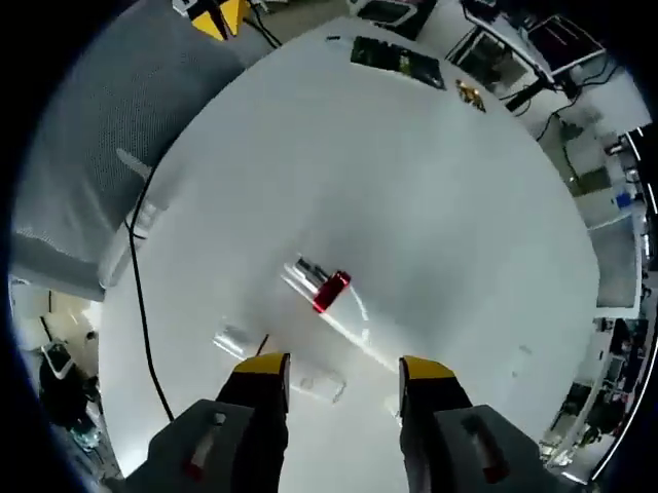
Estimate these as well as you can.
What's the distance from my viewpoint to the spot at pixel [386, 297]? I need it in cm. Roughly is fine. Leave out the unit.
20
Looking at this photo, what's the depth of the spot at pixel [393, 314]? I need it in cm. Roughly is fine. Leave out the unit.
20
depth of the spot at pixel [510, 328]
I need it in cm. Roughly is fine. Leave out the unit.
23
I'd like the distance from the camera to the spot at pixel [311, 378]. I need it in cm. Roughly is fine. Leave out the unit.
18
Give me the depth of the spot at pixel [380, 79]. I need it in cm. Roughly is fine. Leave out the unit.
22
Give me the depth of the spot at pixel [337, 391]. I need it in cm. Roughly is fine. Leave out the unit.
19
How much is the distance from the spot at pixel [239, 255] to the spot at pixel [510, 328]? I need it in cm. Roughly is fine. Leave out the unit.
36
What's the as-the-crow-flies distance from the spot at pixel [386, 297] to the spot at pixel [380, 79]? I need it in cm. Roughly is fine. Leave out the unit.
28
